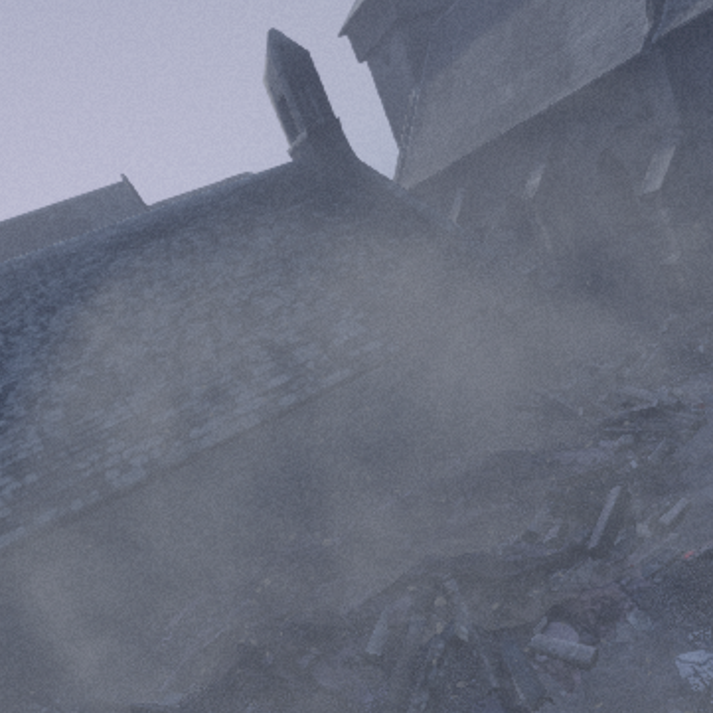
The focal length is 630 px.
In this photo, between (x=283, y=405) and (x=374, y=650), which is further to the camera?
(x=283, y=405)

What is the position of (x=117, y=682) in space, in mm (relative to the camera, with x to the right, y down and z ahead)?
(-4130, 5639, 10484)

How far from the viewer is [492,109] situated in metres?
22.2

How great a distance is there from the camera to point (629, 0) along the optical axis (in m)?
17.1

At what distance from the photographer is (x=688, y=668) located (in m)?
6.37

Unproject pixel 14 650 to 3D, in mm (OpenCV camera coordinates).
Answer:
(-6676, 5762, 11855)

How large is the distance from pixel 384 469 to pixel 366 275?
5.40 metres

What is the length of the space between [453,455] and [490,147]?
12430mm

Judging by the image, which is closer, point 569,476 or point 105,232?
point 569,476

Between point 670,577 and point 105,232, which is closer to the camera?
point 670,577

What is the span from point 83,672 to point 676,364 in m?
14.3

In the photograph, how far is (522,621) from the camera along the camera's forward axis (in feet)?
26.4

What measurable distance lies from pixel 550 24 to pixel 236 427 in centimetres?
1591

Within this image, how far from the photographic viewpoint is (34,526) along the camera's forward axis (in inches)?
475

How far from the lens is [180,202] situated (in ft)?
65.5

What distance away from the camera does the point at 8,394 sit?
14.4 metres

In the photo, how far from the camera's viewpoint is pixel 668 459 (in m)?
10.9

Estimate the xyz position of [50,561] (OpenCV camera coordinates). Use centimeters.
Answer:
(-609, 410, 1220)

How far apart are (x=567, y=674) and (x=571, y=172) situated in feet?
53.6

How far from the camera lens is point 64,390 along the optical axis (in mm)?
14524

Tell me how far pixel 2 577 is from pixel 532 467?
10.4 m

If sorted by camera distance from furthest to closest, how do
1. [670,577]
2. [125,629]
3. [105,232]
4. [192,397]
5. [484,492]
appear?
1. [105,232]
2. [192,397]
3. [125,629]
4. [484,492]
5. [670,577]

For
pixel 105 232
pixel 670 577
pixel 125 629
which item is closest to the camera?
pixel 670 577
